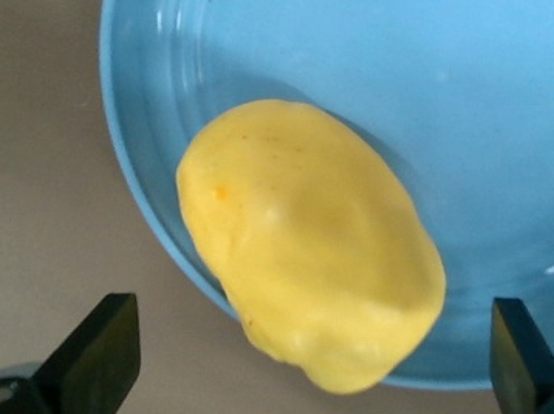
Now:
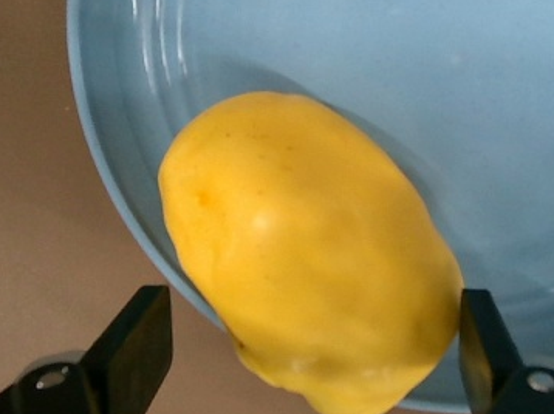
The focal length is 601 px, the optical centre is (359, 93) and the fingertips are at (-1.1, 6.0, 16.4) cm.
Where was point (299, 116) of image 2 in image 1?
[306, 122]
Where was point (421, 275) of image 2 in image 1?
[409, 266]
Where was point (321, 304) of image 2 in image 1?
[324, 287]
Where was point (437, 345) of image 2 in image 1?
[420, 327]
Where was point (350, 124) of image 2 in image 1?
[348, 129]
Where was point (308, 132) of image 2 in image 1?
[315, 136]
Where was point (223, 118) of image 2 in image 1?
[239, 121]
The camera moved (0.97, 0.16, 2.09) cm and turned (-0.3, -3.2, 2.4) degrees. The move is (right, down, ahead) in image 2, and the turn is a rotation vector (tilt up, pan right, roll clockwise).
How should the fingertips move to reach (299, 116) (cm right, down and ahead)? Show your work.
Match in image 1: (306, 122)
Lens distortion: small
Without the rotation = (306, 122) rotated by (0.3, 3.2, -2.4) degrees = (341, 120)
Parallax in x = 341 - 299 = 42 px
Pixels from centre = 341 - 359 = -18 px
Depth = (focal length * move right - pixels from centre * move ahead) / parallax = (601 * 0.97 - (-18) * 2.09) / 42 = (582.97 - (-37.62)) / 42 = 620.59 / 42 = 14.8 cm
Right of the camera = (x - centre x) * depth / focal length = (299 - 359) * 14.8 / 601 = -1.5 cm
Down from the camera = (y - centre y) * depth / focal length = (116 - 93) * 14.8 / 601 = 0.6 cm
Offset = (right, down, depth) - fingertips = (-1.5, 0.6, 14.8) - (-1.1, 6.0, 16.4) = (-0.4, -5.4, -1.6) cm
Is that point where the fingertips would close? no
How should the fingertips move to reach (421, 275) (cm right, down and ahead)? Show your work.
Match in image 1: (409, 266)
Lens distortion: small
Without the rotation = (409, 266) rotated by (0.3, 3.2, -2.4) degrees = (450, 261)
Parallax in x = 450 - 421 = 29 px
Pixels from centre = 450 - 359 = 91 px
Depth = (focal length * move right - pixels from centre * move ahead) / parallax = (601 * 0.97 - 91 * 2.09) / 29 = (582.97 - 190.19) / 29 = 392.78 / 29 = 13.5 cm
Right of the camera = (x - centre x) * depth / focal length = (421 - 359) * 13.5 / 601 = 1.4 cm
Down from the camera = (y - centre y) * depth / focal length = (275 - 93) * 13.5 / 601 = 4.1 cm
Offset = (right, down, depth) - fingertips = (1.4, 4.1, 13.5) - (-1.1, 6.0, 16.4) = (2.5, -1.9, -2.9) cm
Is that point where the fingertips would close? no
